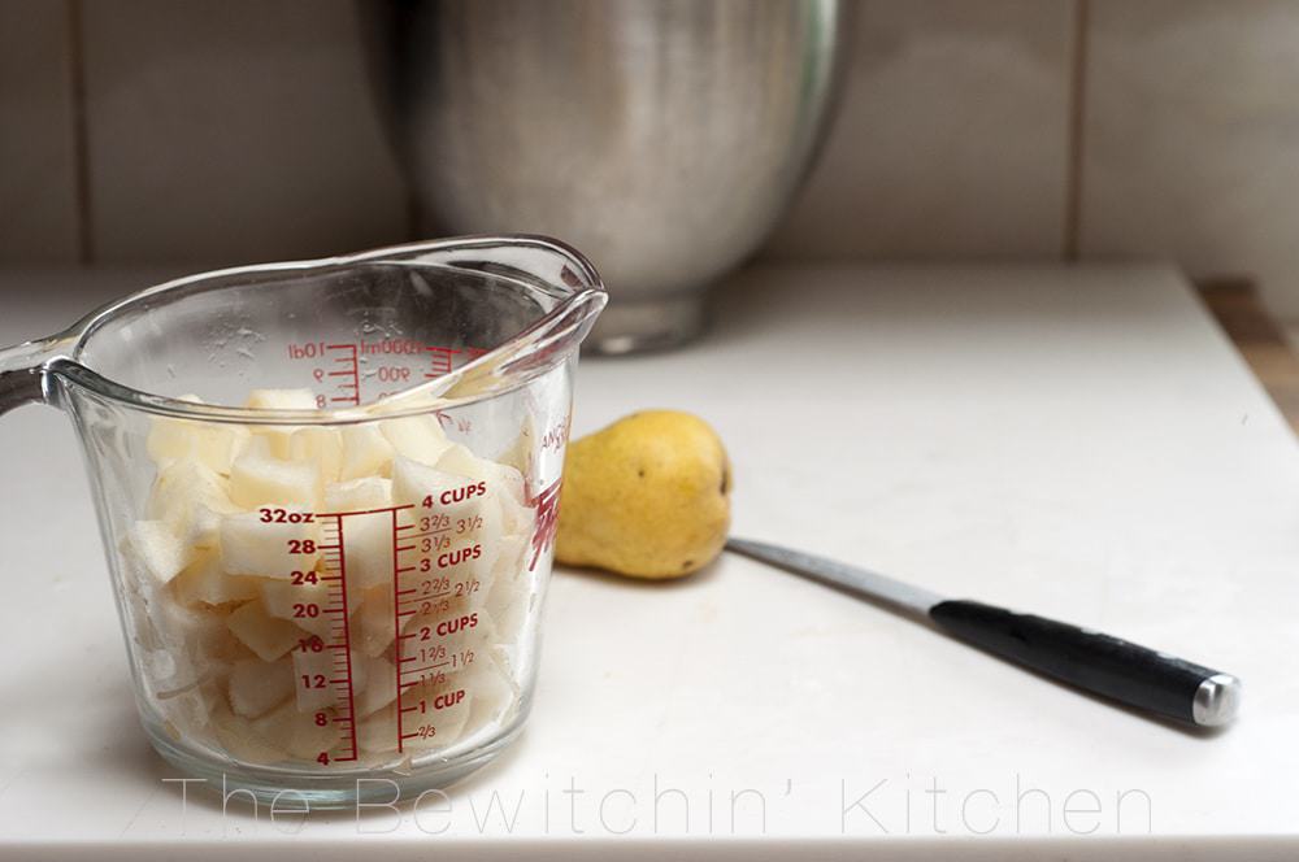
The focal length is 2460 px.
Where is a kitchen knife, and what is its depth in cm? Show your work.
Pixel: (1034, 640)
Opposite edges: (726, 543), (1237, 710)
Size in pixels = √((1237 - 726)² + (710 - 543)²) = 538 px
Real size ≈ 18.2 cm
Distance from the camera = focal length · real size / size in pixels = 2460 · 18.2 / 538 = 83.2 cm
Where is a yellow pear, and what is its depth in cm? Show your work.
Pixel: (646, 496)
Opposite edges: (555, 549), (725, 451)
Size in pixels = √((725 - 555)² + (549 - 451)²) = 196 px
Real size ≈ 7.3 cm
Distance from the camera = focal length · real size / size in pixels = 2460 · 7.3 / 196 = 91.6 cm
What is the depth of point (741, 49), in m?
1.127
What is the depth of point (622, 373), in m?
1.189
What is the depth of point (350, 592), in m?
0.740
